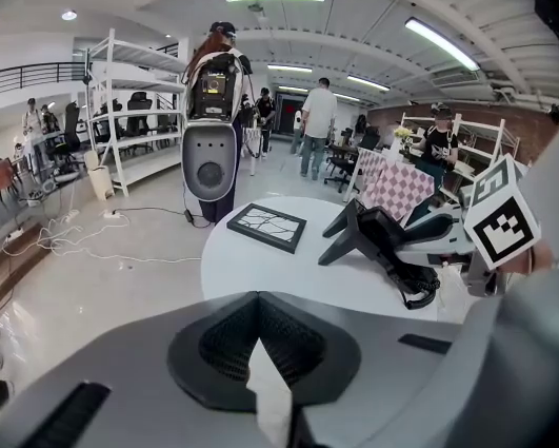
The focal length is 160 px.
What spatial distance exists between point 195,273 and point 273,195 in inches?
54.55

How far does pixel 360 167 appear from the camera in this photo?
5.907 feet

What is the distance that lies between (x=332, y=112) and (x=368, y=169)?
4.804 feet

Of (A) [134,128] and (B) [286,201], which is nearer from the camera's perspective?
(B) [286,201]

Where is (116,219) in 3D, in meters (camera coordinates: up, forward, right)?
(0.023, 1.051, -1.551)

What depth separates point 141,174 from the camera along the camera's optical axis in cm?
152.0

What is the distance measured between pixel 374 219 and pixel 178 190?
208.4 centimetres

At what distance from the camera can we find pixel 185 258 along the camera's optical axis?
976 mm

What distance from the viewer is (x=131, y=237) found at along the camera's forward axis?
0.96 m

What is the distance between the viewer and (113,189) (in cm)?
132.4

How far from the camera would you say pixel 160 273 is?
2.724 feet

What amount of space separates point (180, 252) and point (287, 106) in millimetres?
5412

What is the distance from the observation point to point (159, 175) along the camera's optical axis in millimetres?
1976

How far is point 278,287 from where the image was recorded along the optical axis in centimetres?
23.7

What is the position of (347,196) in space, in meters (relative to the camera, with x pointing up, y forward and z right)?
(0.382, 2.211, 0.985)

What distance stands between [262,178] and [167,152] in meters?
1.94

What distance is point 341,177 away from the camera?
3.09m

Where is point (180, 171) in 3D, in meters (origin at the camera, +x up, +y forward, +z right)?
(0.878, 2.229, -1.624)

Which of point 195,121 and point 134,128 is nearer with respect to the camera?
point 195,121

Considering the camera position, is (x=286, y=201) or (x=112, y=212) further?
(x=112, y=212)

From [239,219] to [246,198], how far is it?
1.55m

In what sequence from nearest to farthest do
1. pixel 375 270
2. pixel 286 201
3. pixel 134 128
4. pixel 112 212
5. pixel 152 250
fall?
pixel 375 270
pixel 286 201
pixel 152 250
pixel 112 212
pixel 134 128

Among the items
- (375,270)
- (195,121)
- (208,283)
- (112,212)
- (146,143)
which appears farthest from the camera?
(146,143)
